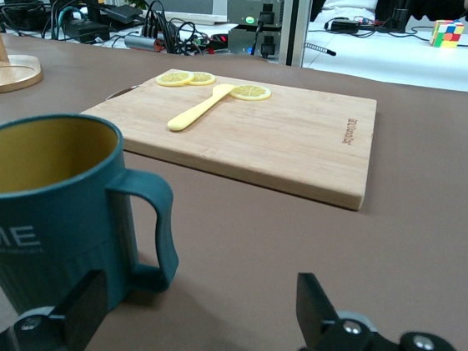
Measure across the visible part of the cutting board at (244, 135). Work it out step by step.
Actual size ≈ 32.9 cm
Endpoints: (85, 111), (370, 155)
Apparent size = √((370 - 85)² + (155 - 111)²) = 288 px
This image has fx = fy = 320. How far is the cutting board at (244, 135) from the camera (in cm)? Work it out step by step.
Depth = focal length × actual size / apparent size = 320 × 32.9 / 288 = 36.6 cm
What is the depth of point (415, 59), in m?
0.743
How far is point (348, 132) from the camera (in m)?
0.355
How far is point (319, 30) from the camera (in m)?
1.049
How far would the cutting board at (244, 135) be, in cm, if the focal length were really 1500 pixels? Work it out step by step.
Depth = focal length × actual size / apparent size = 1500 × 32.9 / 288 = 171.4 cm
